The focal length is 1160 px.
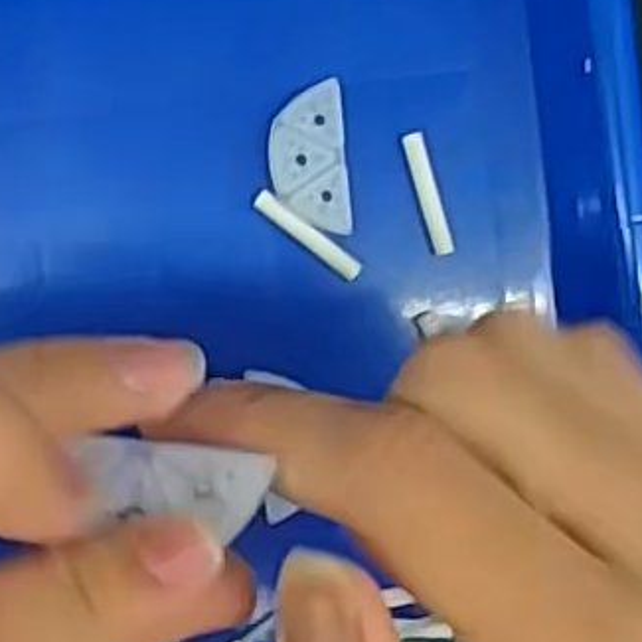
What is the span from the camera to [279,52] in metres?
0.312

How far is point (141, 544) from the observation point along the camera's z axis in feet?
0.531

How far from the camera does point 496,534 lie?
0.557ft

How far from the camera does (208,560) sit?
0.165 m

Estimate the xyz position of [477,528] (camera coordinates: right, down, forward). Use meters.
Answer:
(0.023, 0.030, 0.170)

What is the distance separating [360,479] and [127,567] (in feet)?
0.124

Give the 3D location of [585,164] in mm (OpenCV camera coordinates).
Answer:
(68, -40, 303)

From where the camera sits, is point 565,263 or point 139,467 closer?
point 139,467

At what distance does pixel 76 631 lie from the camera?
0.485ft

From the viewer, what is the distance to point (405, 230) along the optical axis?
0.315 meters

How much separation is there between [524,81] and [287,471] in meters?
0.174

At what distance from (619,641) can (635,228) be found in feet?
0.510

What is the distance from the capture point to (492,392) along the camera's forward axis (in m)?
0.186

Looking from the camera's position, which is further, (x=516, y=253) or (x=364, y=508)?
(x=516, y=253)

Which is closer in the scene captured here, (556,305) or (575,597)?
(575,597)

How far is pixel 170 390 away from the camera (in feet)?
0.590

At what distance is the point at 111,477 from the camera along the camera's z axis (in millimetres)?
174

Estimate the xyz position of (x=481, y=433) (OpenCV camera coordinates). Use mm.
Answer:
(25, 18, 183)

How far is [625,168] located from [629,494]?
137 millimetres

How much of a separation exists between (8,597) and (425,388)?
7.6cm

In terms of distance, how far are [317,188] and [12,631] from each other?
18.4 cm
